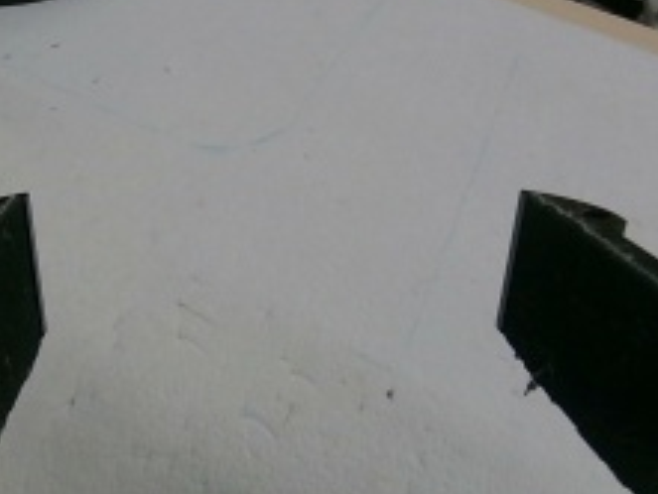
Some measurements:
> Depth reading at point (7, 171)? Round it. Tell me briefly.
Roughly 0.20 meters.
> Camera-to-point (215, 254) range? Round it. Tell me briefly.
It's about 0.20 meters away.
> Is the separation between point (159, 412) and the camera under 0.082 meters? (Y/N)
N
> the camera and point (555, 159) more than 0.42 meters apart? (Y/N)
N
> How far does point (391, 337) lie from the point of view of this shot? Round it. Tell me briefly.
0.19 meters from the camera.
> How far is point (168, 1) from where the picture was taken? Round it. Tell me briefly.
Maybe 0.29 meters.
